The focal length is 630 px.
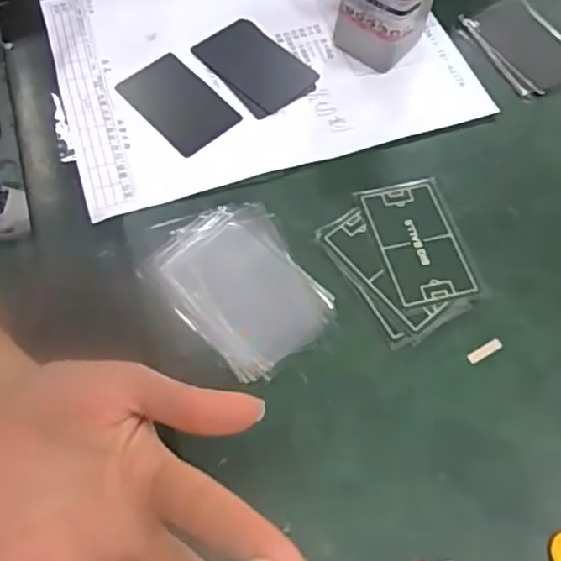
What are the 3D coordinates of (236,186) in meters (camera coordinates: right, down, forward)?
(-0.030, -0.063, 0.415)

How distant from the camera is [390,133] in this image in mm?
445

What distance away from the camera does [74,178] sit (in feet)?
1.370

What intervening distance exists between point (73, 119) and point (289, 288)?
19.6 centimetres

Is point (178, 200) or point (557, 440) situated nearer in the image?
point (557, 440)

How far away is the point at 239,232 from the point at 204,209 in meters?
0.032

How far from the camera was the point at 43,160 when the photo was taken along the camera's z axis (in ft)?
1.410

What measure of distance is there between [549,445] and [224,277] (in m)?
0.200

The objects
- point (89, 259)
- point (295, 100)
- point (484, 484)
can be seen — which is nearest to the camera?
point (484, 484)

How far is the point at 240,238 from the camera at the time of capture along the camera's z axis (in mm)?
394

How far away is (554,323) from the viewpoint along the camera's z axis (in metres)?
0.392

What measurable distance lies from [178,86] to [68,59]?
3.47 inches

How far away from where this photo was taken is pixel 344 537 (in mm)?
335

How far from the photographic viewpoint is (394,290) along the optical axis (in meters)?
0.392

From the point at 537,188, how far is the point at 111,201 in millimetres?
285

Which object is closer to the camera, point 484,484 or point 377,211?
point 484,484

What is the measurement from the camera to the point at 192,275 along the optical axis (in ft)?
1.249

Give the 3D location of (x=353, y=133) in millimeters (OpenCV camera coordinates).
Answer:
(52, -105, 444)

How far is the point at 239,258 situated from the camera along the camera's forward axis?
38.9 centimetres

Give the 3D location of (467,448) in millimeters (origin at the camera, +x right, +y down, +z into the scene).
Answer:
(100, 88, 360)

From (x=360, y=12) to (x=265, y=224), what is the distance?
0.557 feet

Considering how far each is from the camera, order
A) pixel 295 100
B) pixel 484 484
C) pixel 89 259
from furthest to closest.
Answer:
pixel 295 100 > pixel 89 259 > pixel 484 484

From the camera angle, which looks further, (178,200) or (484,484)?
(178,200)
